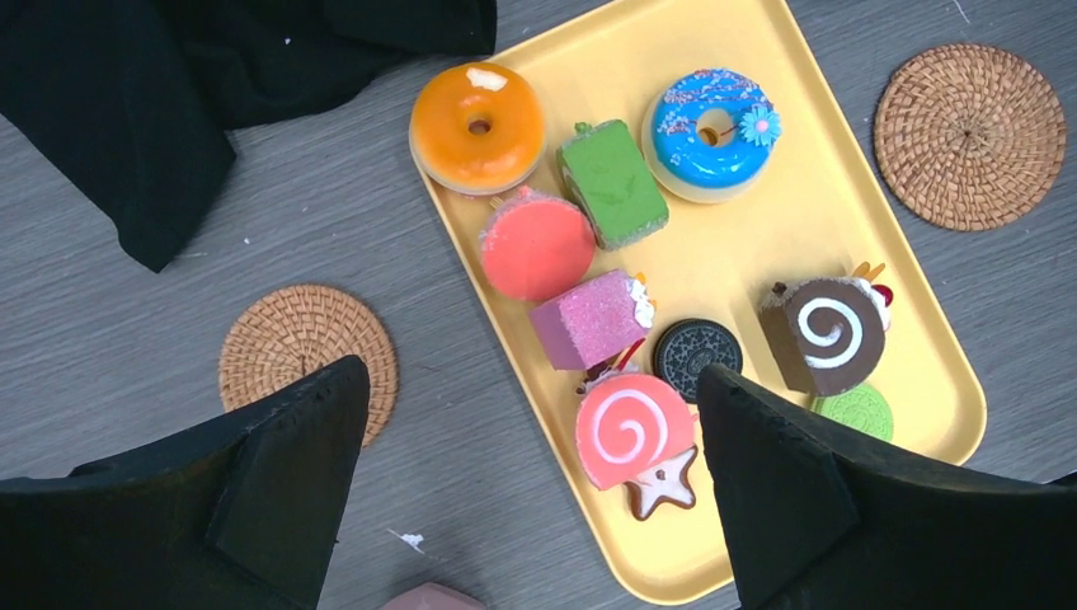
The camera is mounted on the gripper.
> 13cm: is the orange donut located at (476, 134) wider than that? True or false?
false
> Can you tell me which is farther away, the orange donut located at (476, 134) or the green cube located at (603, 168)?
The farther one is the orange donut.
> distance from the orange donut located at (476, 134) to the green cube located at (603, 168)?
Roughly 3.2in in a straight line.
